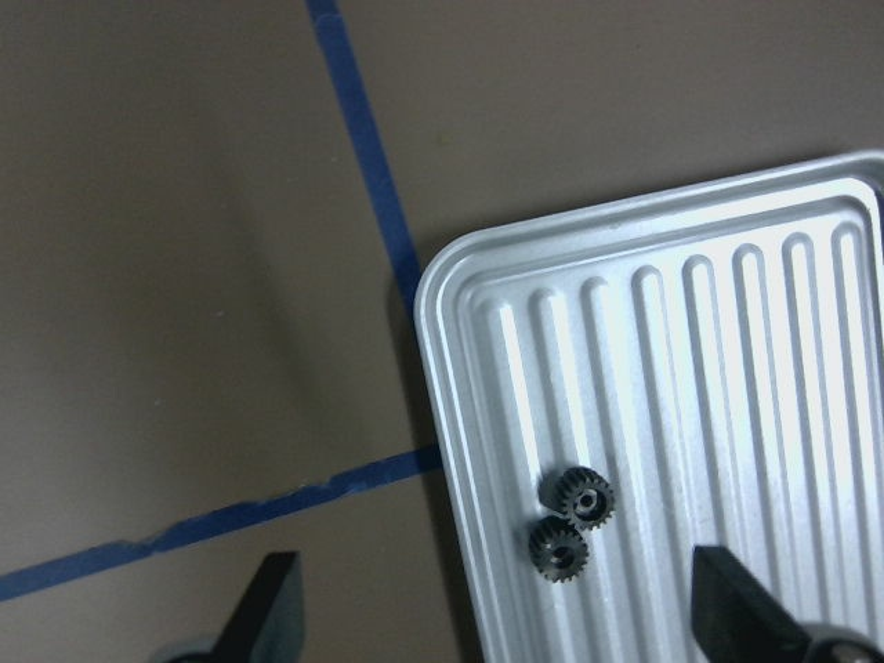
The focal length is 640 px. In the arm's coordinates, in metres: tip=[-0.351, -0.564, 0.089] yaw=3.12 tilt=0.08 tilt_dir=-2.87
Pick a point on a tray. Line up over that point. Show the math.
Tray: pixel (718, 361)
Spot straight below the gripper: (461, 468)
Gap right in the picture: about 0.102 m
Gap up in the picture: about 0.036 m
Picture right, in the arm's axes = (cos(yaw), sin(yaw)) = (cos(3.12), sin(3.12)) = (-1.000, 0.022)
Picture up, in the arm's axes = (-sin(yaw), cos(yaw)) = (-0.022, -1.000)
Move = gap right * picture right + gap up * picture up = 0.102 * (-1.000, 0.022) + 0.036 * (-0.022, -1.000) = (-0.103, -0.034) m
Target = tip + move = (-0.351, -0.564) + (-0.103, -0.034) = (-0.454, -0.598) m
Length of the move = sqrt((-0.103)^2 + (-0.034)^2) = 0.108 m
Lined up already (within 0.02 m)? 0.108 >= 0.02, so no
